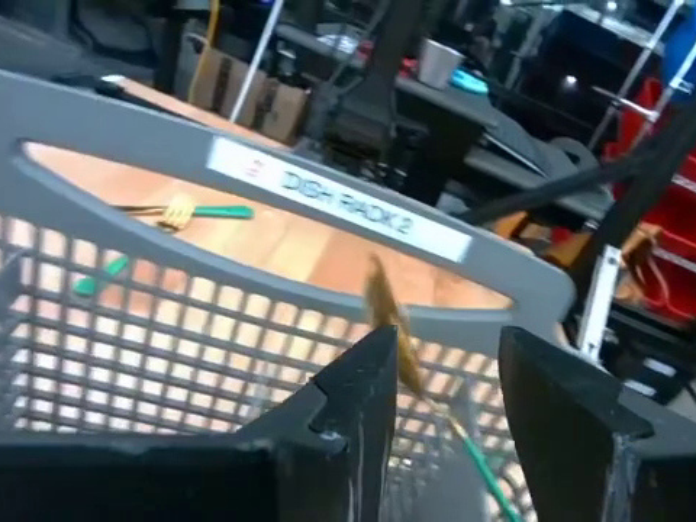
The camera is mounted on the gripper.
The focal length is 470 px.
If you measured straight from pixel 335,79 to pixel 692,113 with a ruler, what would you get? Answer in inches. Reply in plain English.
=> About 22.1 inches apart.
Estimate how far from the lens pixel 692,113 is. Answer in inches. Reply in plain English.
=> Depth: 19.3 inches.
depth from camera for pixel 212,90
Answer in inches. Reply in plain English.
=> Maybe 118.0 inches.
